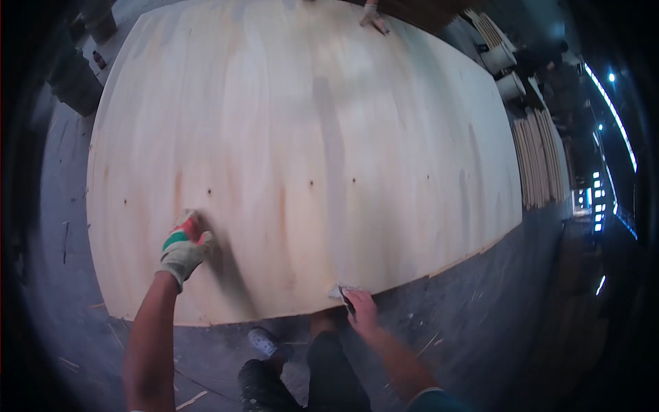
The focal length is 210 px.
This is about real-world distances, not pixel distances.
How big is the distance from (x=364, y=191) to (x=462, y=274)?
1.768 meters

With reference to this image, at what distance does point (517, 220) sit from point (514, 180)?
0.331m

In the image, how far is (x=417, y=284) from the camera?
1.421 m

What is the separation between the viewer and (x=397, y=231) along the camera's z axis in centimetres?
67.7

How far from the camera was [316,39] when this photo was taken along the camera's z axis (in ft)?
2.010

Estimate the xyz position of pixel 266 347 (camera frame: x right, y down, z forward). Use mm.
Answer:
(-366, 836, 937)

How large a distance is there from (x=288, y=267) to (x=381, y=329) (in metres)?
0.320

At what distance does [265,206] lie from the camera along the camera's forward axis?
0.536 m

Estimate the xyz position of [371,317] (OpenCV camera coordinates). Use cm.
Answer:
(11.0, 31.8, 49.6)

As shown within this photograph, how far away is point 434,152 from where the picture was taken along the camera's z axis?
2.534ft

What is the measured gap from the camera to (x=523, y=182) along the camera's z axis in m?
2.443

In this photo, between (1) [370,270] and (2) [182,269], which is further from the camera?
(1) [370,270]

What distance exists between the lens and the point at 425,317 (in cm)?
145.4

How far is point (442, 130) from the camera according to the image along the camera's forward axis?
0.804m

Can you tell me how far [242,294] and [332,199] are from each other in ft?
1.232

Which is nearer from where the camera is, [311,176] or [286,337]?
[311,176]

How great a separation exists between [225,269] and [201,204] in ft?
0.605

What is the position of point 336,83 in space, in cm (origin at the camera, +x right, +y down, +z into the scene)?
(1.9, -38.8, 62.5)

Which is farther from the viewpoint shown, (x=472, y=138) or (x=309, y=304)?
(x=472, y=138)

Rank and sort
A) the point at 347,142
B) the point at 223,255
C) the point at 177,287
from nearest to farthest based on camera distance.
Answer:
1. the point at 177,287
2. the point at 223,255
3. the point at 347,142

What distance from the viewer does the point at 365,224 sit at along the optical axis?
0.633m

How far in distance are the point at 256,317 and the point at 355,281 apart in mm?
319

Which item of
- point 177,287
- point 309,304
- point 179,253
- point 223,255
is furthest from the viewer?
point 309,304
